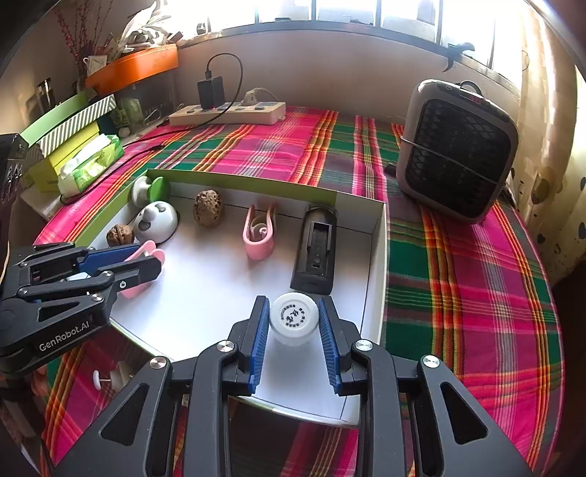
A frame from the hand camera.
Q1. distance camera the surface at (318, 64)
Options: 3204 millimeters | 759 millimeters | 1560 millimeters | 369 millimeters
A1. 369 millimeters

Q2. Next, the distance between the surface at (248, 92) and the surface at (336, 435).
Options: 245 millimeters | 496 millimeters
A2. 496 millimeters

Q3. depth check: the surface at (336, 435) beyond the surface at (443, 179)?
Options: Yes | No
A3. No

Q4. Seen from the camera, which is farther off, the surface at (406, 310) or the surface at (287, 96)?
Options: the surface at (287, 96) | the surface at (406, 310)
A4. the surface at (287, 96)

